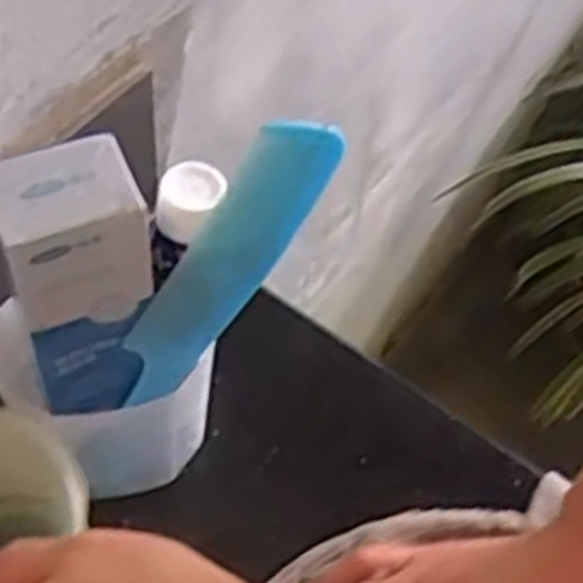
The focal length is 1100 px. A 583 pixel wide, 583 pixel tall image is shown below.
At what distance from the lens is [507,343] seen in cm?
124.6

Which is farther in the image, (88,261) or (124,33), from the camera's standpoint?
(124,33)

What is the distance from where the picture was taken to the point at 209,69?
23.99 inches

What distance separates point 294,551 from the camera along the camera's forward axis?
1.659 feet

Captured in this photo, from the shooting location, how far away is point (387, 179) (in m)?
1.009

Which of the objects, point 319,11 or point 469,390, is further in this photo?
point 469,390

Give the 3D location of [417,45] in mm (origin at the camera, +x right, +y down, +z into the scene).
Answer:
(98, -193, 875)

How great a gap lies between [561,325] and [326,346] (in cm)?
70.4

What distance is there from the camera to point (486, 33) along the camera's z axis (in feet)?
3.299

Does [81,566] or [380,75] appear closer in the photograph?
[81,566]

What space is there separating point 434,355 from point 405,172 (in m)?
0.440

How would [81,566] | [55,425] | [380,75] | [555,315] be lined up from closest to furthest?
[81,566], [55,425], [380,75], [555,315]

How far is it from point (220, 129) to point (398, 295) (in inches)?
25.58

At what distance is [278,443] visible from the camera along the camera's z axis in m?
0.538

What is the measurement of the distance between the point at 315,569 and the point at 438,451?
0.092m

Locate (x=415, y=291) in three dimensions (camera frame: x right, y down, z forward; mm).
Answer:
(148, 0, 1323)

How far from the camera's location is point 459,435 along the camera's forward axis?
555mm

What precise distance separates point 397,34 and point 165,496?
0.445m

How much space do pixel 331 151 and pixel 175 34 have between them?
0.199m

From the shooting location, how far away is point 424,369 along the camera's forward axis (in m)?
1.427

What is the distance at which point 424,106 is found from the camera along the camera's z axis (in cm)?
97.6

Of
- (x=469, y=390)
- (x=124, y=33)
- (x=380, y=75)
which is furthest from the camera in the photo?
(x=469, y=390)

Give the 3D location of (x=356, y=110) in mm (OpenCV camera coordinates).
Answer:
(50, -138, 849)
